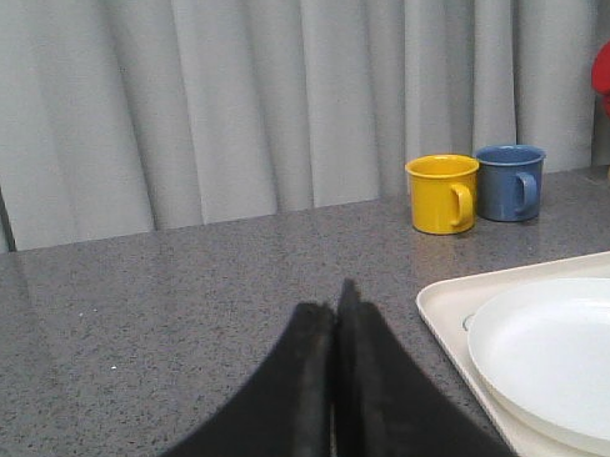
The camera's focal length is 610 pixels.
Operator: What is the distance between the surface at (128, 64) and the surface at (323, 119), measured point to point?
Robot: 0.227 metres
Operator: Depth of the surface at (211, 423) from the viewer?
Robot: 0.072 metres
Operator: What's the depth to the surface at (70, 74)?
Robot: 0.663 metres
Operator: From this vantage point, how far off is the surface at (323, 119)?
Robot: 0.731 metres
